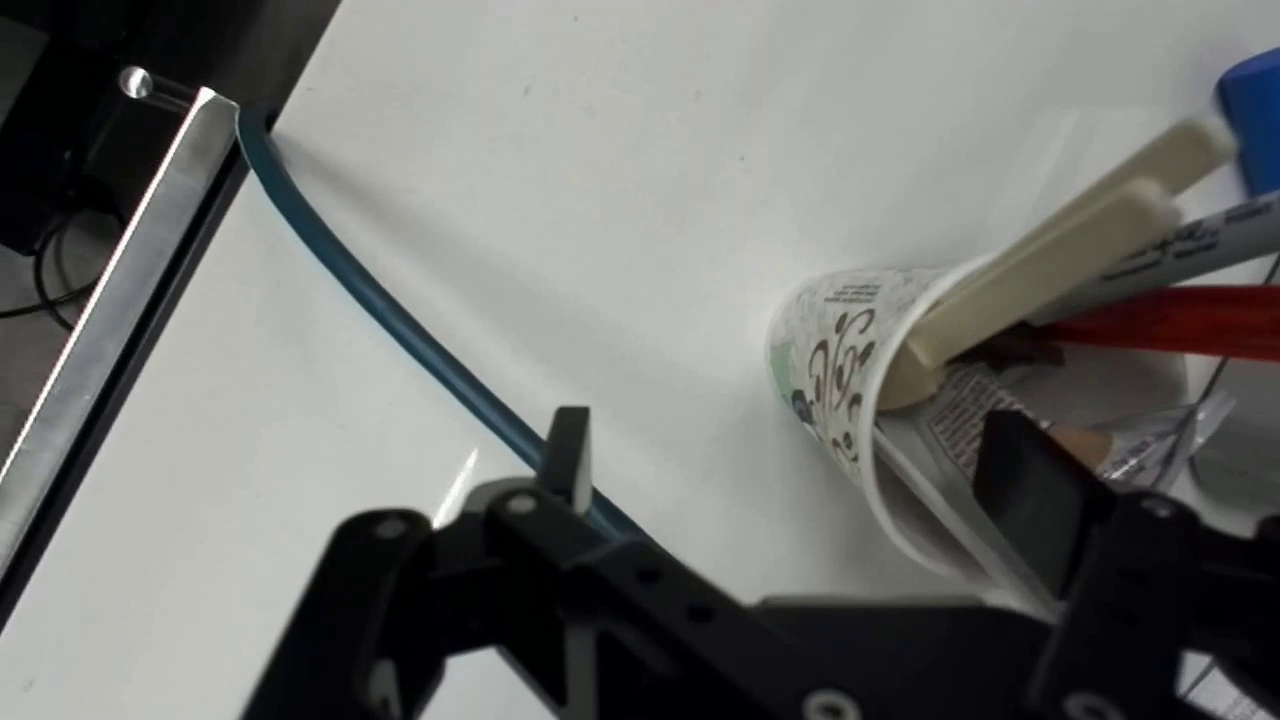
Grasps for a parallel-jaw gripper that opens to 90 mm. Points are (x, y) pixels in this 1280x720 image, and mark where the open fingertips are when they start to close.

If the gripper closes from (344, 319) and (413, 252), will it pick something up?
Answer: Yes

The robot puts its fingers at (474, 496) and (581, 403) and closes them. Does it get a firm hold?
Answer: No

